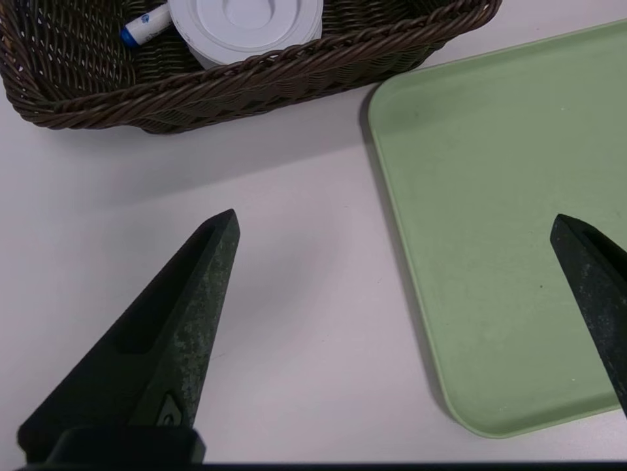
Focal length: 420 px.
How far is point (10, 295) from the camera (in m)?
0.318
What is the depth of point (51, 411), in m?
0.063
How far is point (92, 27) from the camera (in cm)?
31.0
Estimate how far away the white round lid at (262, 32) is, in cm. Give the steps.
Real span ≈ 9.5 cm
Edges: (179, 32), (317, 32)
Span in the image = 317 − 179 = 138 px
Distance = focal length × real span ÷ span in the image = 420 × 9.5 ÷ 138 = 28.9 cm
